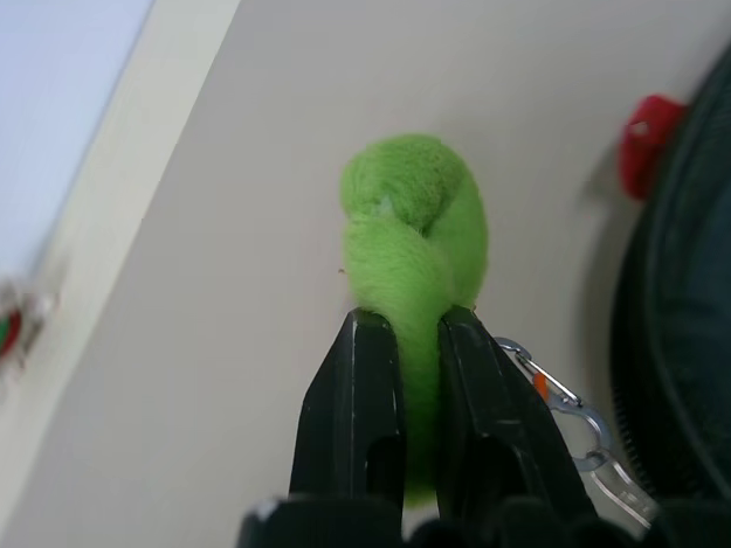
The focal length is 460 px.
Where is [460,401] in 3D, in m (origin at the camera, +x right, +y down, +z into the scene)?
(0.014, 0.018, 0.066)

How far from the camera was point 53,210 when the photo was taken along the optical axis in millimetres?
555

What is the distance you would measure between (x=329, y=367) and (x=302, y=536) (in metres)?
0.029

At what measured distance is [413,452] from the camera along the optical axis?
7.3 cm

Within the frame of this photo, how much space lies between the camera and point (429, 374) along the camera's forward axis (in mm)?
76

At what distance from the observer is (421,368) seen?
0.076m

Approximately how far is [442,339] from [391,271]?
16 mm

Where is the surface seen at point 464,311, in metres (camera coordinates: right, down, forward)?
(0.018, 0.007, 0.085)

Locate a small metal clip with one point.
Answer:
(564, 396)

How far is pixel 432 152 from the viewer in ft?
0.344

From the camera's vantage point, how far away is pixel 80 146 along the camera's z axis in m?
0.547

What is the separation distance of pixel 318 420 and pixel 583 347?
0.086 meters

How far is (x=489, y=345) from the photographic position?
0.075m

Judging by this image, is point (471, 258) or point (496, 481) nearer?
point (496, 481)

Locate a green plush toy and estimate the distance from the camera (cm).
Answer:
(416, 227), 9.6 cm

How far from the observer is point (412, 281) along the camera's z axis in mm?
83

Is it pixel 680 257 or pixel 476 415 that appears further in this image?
pixel 680 257

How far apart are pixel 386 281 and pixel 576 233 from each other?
80 mm
